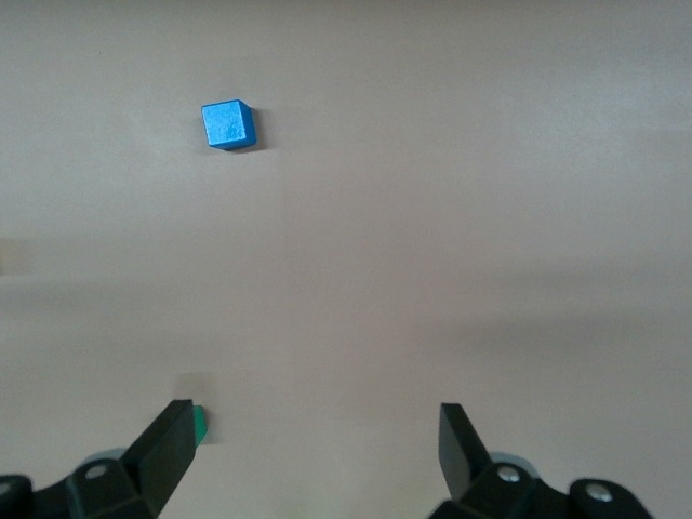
(1) I'm checking: the blue cube near (228, 124) further than 23cm from the camera? Write 1 for yes and 0 for no.
Solution: 1
(2) I'm checking: the point at (304, 118) further than 120cm from the camera? Write 1 for yes and 0 for no.
Solution: 0
(3) I'm checking: the point at (497, 101) further than 20cm from the camera? Write 1 for yes and 0 for no.
Solution: 1
(4) I'm checking: the point at (404, 462) further than 100cm from the camera? Write 1 for yes and 0 for no.
Solution: 0
(5) I'm checking: the point at (385, 80) further than 100cm from the camera? Write 1 for yes and 0 for no.
Solution: 0
(6) I'm checking: the point at (194, 64) further than 100cm from the camera? Write 1 for yes and 0 for no.
Solution: 0
